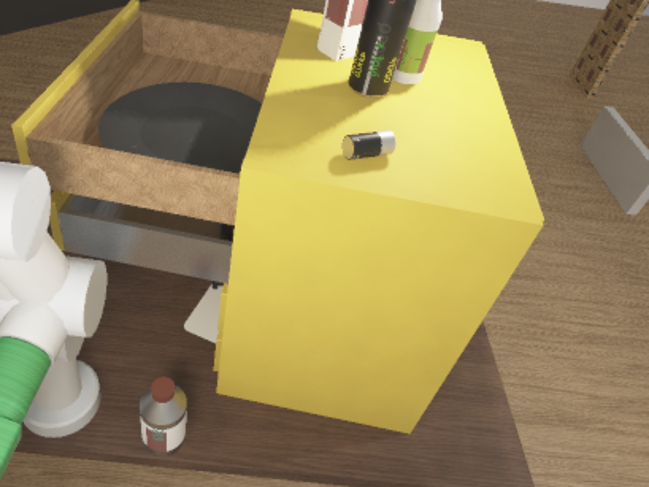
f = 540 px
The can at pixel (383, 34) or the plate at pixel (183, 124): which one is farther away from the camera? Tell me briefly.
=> The plate, by depth.
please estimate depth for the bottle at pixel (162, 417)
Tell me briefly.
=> It's 67.7 cm away.
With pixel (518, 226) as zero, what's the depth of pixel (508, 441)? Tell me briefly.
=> Depth difference is 31.6 cm.
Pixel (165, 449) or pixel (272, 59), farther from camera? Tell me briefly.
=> Pixel (272, 59) is deeper.
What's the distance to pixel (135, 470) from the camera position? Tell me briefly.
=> About 144.6 cm from the camera.
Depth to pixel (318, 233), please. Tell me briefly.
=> About 58.8 cm.
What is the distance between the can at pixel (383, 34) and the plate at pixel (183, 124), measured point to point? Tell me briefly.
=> Around 29.6 cm, point to point.
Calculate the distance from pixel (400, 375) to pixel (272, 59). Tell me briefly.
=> I get 52.9 cm.
